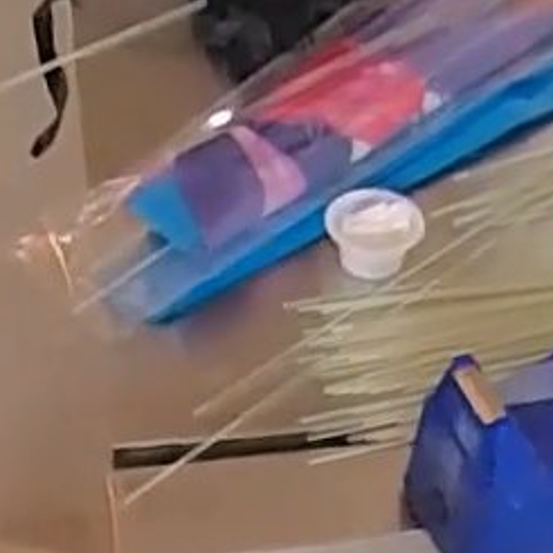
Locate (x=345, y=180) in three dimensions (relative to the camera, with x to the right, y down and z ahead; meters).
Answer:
(0.040, -0.055, 0.756)

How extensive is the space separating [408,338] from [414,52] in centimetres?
23.8

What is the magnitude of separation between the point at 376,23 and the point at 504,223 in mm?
182

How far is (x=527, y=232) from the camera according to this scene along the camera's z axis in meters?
0.762

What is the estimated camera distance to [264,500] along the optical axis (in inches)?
24.43

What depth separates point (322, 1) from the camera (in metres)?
0.925

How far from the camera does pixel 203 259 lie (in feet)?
2.314

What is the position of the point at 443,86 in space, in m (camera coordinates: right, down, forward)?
(0.107, -0.121, 0.836)

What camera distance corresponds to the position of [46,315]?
4.230 feet

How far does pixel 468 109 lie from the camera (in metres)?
0.835

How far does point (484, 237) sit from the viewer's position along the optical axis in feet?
2.470

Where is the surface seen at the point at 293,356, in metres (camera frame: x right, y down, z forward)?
(0.009, 0.042, 0.678)

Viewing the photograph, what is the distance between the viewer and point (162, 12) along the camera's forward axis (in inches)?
37.84

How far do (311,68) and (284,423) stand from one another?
277 millimetres

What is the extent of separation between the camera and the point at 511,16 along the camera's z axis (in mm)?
901

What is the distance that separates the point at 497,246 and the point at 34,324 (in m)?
0.663
